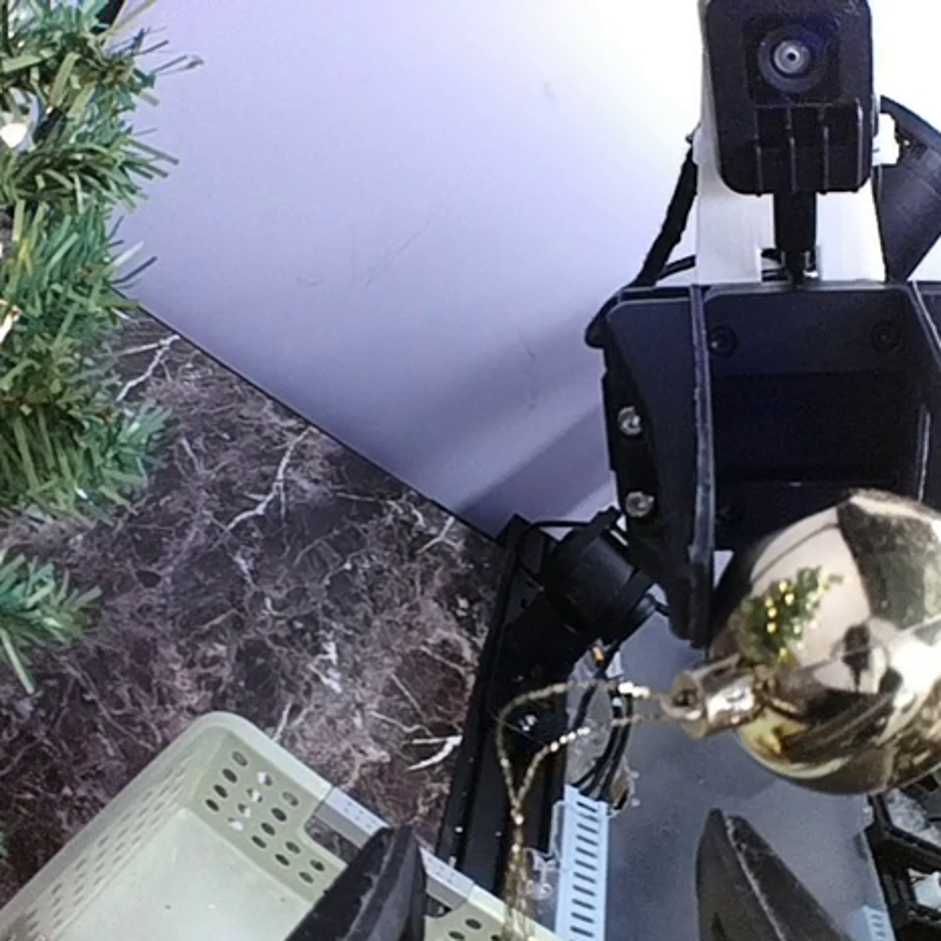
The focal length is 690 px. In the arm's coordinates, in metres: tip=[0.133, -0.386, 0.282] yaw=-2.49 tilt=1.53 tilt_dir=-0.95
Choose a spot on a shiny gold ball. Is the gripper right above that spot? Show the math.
Shiny gold ball: at (857, 645)
Spot straight below the gripper: below the image
Gap right in the image ≈ 0.012 m
Gap up in the image ≈ 0.006 m
Image right, in the arm's axes = (cos(yaw), sin(yaw)) = (cos(-2.49), sin(-2.49)) = (-0.795, -0.606)
Image up, in the arm's axes = (-sin(yaw), cos(yaw)) = (0.606, -0.795)
Move = gap right * image right + gap up * image up = 0.012 * (-0.795, -0.606) + 0.006 * (0.606, -0.795) = (-0.006, -0.012) m
Goal = tip + move = (0.133, -0.386) + (-0.006, -0.012) = (0.127, -0.398) m
Length of the move = sqrt((-0.006)^2 + (-0.012)^2) = 0.013 m
Lined up (within 0.02 m)? 0.013 < 0.02, so yes
